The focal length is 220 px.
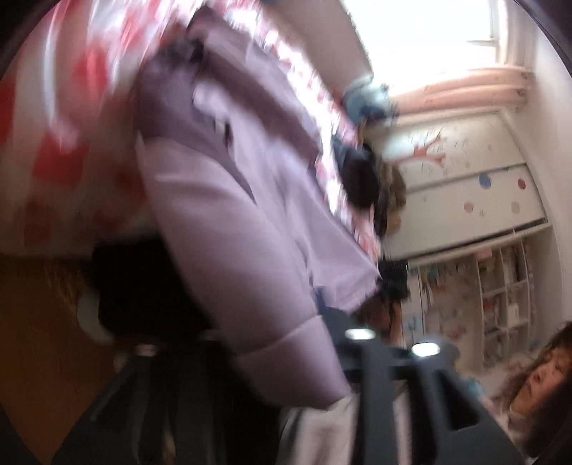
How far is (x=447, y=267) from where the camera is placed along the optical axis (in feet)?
5.38

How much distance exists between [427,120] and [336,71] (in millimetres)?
946

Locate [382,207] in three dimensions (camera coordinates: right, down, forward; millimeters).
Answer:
(636, -212, 1326)

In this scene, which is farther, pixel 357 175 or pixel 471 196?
pixel 471 196

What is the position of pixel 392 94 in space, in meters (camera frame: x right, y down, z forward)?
(0.801, -1.077, 1.231)

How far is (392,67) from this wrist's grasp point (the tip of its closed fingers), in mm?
1709

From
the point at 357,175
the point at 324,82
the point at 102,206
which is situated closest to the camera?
the point at 102,206

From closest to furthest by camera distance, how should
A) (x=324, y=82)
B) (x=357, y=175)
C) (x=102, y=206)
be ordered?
(x=102, y=206), (x=357, y=175), (x=324, y=82)

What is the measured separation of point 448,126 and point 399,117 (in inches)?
22.81

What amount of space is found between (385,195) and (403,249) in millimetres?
580

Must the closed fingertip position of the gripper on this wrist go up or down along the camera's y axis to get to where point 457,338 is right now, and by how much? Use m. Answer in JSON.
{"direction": "down", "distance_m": 0.918}

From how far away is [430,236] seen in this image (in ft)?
5.03

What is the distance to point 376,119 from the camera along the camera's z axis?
1.50 m

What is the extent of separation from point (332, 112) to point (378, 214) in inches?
28.11

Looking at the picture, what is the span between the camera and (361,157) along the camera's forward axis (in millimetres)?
884

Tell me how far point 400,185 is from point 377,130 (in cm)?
65.8

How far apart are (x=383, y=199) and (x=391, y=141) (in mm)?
888

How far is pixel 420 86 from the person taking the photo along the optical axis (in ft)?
3.61

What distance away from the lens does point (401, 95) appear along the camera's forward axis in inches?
47.72

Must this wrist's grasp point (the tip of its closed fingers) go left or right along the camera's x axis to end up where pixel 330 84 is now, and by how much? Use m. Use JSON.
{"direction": "right", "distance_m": 0.338}

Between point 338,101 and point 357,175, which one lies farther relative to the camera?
point 338,101

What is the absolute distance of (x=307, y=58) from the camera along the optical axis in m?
1.03

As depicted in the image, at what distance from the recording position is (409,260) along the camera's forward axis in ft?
5.33

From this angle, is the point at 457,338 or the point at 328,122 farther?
the point at 457,338

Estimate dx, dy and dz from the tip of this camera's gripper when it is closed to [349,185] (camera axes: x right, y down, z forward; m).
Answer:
(0.302, -0.288, 0.838)

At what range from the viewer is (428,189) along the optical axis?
156.8cm

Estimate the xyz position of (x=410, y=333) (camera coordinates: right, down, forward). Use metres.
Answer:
(1.155, 0.860, 1.640)
